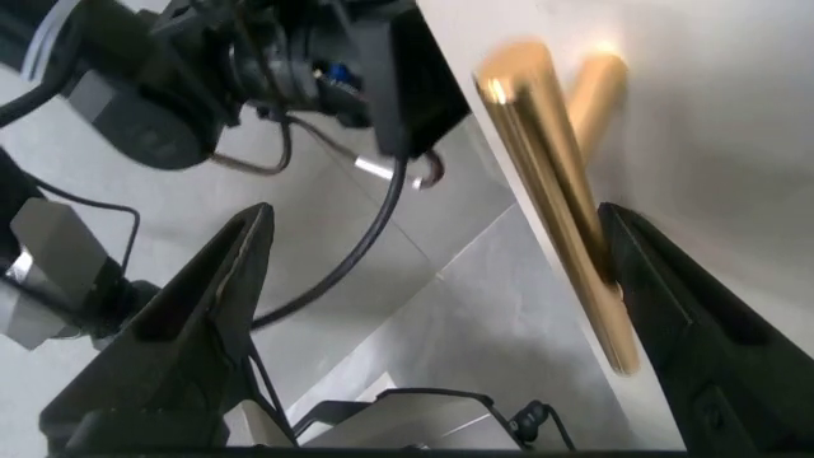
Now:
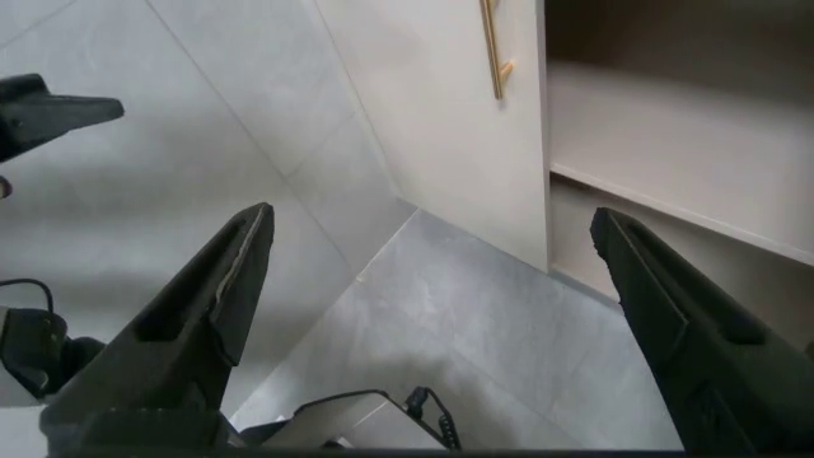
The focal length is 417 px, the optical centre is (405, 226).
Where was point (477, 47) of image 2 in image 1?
out of view
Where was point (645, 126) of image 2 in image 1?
out of view
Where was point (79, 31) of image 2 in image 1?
out of view
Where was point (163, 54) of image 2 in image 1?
out of view
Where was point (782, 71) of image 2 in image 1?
out of view
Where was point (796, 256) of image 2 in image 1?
out of view
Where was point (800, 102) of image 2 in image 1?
out of view
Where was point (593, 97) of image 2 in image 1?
out of view
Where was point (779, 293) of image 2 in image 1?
out of view
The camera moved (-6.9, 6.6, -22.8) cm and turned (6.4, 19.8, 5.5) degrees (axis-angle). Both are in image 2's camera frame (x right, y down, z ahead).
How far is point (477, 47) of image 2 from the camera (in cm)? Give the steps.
In image 1: out of view, so can't triangulate
Estimated depth ≈ 47.4 cm
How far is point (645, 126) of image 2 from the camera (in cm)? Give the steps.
In image 1: out of view, so can't triangulate
Estimated depth ≈ 59.3 cm
